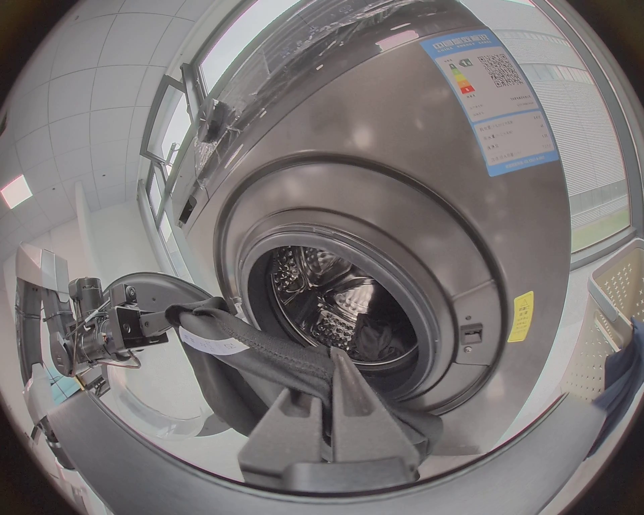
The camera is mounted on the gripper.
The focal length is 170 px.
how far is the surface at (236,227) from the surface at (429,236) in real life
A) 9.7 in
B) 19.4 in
A)
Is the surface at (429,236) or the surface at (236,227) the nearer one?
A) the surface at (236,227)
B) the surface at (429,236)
B)
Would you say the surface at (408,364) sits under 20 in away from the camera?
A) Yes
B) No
A)
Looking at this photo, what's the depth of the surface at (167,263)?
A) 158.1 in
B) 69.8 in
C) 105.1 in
C)
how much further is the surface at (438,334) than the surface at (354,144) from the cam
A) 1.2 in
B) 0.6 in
A)
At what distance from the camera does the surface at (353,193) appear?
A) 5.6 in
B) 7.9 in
A)
